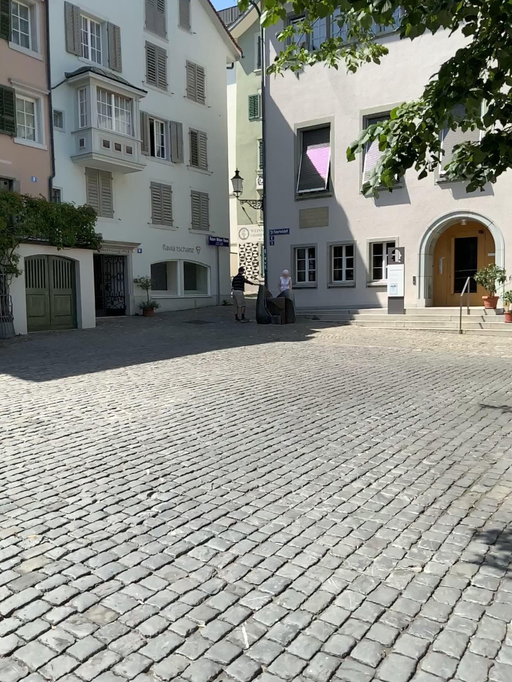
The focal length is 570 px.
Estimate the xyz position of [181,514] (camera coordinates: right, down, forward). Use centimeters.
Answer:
(-50, 116, 376)

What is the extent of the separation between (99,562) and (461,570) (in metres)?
1.93

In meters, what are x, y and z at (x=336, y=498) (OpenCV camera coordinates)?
(0.55, 1.10, 3.94)

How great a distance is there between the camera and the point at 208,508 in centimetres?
383

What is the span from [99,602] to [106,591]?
98mm

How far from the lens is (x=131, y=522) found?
3645 millimetres

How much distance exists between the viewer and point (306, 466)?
4.63 metres

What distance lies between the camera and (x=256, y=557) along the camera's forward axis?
10.3ft

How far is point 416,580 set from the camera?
9.28ft

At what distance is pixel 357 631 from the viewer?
2459mm

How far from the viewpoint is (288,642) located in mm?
2391

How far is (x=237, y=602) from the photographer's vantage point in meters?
2.69

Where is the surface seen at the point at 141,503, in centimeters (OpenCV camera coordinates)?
(-80, 114, 395)

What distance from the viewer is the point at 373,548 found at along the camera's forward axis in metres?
3.17
